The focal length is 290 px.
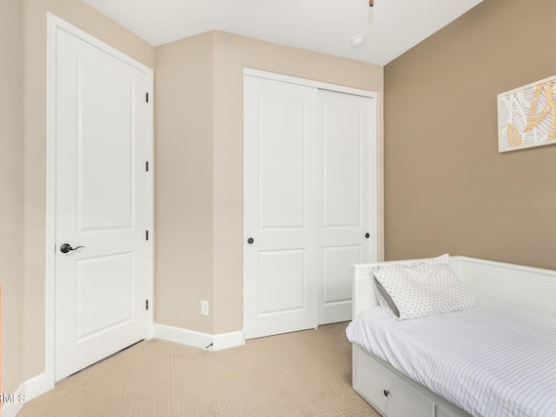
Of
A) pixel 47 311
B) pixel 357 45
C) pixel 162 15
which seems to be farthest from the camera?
pixel 357 45

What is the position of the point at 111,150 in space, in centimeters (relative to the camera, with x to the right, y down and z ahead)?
(-126, -43, 214)

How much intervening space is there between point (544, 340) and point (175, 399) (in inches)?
74.6

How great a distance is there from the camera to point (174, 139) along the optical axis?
2.44 metres

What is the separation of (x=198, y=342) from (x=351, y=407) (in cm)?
126

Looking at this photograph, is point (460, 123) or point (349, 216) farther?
point (349, 216)

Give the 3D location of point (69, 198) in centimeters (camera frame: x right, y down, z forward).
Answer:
(-138, -6, 187)

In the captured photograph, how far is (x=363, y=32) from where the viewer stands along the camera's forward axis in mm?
2409

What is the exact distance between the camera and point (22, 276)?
1613mm

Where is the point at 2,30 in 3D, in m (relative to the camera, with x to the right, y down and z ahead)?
(-1.42, -0.92, 1.44)

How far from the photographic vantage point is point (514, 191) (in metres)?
1.89

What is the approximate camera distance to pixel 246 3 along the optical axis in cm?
204

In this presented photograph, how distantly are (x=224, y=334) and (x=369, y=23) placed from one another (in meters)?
2.73

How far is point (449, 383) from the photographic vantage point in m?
1.15

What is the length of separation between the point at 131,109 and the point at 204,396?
2143 mm

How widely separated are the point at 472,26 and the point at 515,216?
4.58 ft

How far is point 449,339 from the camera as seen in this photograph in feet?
4.35

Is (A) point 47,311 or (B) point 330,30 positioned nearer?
(A) point 47,311

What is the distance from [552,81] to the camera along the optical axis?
5.50 feet

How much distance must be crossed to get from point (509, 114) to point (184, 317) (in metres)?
2.77

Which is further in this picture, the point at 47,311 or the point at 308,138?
the point at 308,138

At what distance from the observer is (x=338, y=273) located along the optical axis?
111 inches

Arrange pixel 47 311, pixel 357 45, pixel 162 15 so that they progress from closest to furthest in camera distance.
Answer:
pixel 47 311, pixel 162 15, pixel 357 45
